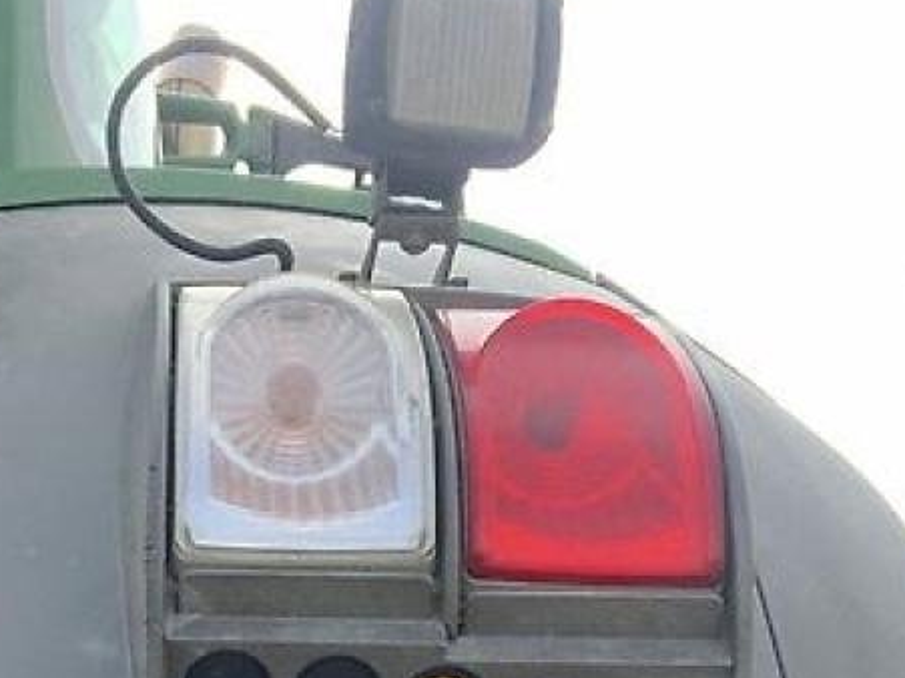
### Tell me how far into the scene pixel <578, 486> sits, measured from the camera. Measure in metres.
1.53 m

### How far does the rear tail light cluster at pixel <380, 516> lie from the point of view of this shot (metres)?
1.51 m

### Is the clear indicator light lens at pixel <302, 428> nearer than 1.2 m to the camera or not? Write 1 for yes and 0 for no.
0

### How far from the camera would you say pixel <328, 564> is (metres)?
1.50 m

### Guess how far pixel <679, 550> is from the lens. Measure in metres.
1.53 m

### What is the depth value of pixel <677, 502> (metres)?
1.54 m

### Quick check: how far is pixel <328, 564> from the rear tail light cluster at pixel <380, 516> (metres)?
0.03 m

### how far the clear indicator light lens at pixel <302, 428> from pixel <679, 550>
Measure in metres.
0.18 m

